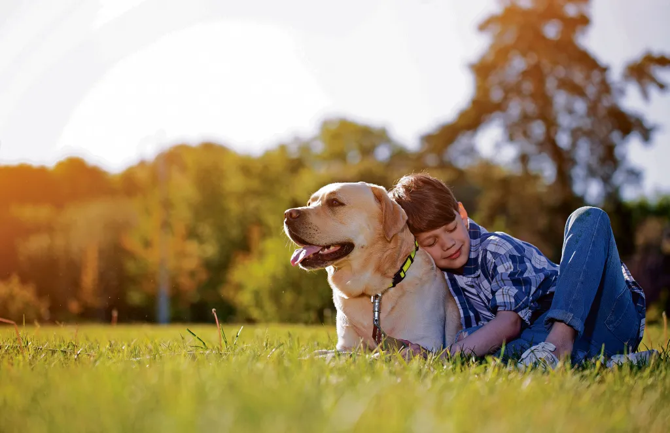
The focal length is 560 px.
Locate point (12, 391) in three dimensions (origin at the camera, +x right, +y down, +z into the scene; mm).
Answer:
(-1223, 662, 2139)

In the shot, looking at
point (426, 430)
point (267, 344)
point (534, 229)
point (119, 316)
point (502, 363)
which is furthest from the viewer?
point (119, 316)

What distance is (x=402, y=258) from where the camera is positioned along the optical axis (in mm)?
3867

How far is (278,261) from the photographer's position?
15367mm

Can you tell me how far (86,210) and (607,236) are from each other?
83.6ft

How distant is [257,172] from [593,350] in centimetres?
2530

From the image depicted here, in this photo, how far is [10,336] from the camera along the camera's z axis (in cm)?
399

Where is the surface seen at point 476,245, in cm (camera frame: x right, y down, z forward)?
(101, 21, 404)

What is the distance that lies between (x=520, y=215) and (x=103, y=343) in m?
15.2

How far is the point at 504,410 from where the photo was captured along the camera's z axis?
1.88 m

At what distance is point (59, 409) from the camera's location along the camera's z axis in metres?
1.81

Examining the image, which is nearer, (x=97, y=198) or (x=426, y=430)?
(x=426, y=430)

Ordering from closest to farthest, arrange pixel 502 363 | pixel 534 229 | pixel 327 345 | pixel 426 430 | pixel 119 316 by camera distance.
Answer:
pixel 426 430 → pixel 502 363 → pixel 327 345 → pixel 534 229 → pixel 119 316

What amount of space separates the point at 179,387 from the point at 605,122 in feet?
61.3

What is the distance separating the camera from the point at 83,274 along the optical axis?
23141 millimetres

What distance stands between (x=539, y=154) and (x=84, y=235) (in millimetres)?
18975

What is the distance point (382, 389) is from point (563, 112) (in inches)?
702

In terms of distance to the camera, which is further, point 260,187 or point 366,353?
point 260,187

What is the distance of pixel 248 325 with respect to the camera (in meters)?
11.5

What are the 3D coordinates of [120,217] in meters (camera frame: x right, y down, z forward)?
(-9.98, 0.06, 26.31)

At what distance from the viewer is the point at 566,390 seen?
90.4 inches

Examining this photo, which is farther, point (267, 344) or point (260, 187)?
point (260, 187)

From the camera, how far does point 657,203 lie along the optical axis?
18969 millimetres
